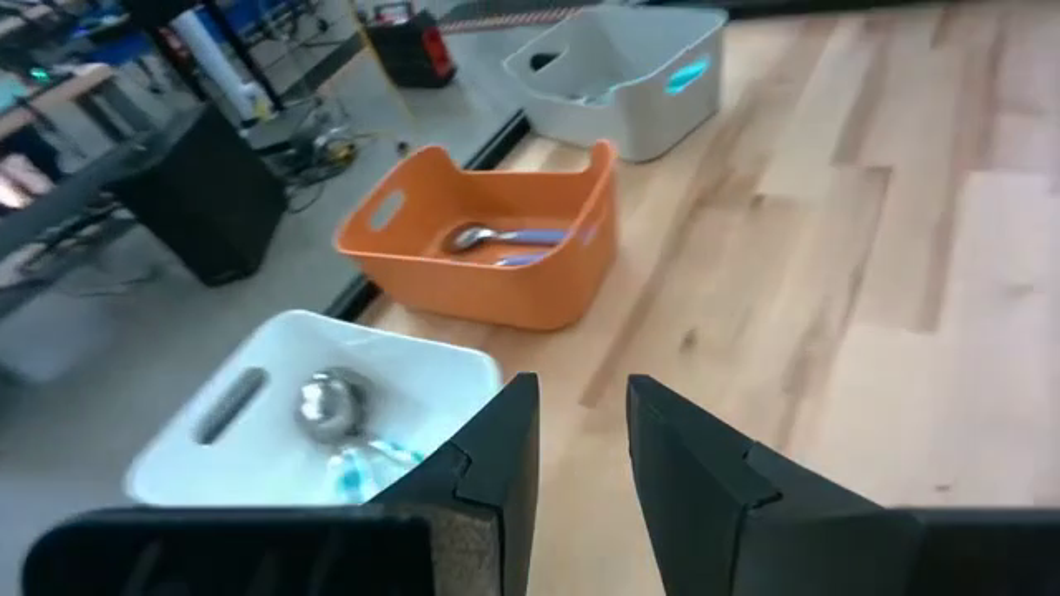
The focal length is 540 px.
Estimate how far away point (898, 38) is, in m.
0.513
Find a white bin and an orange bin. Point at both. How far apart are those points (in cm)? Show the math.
White bin: pixel (259, 466), depth ≈ 35.3 cm
Orange bin: pixel (433, 197), depth ≈ 49.0 cm
Offset across the image ≈ 22.3 cm
Depth offset = 49.0 - 35.3 = 13.7 cm
Total distance = √(offset across the image² + depth offset²) = √(22.3² + 13.7²) = 26.2 cm
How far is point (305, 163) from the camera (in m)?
2.892
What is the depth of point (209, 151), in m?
2.192
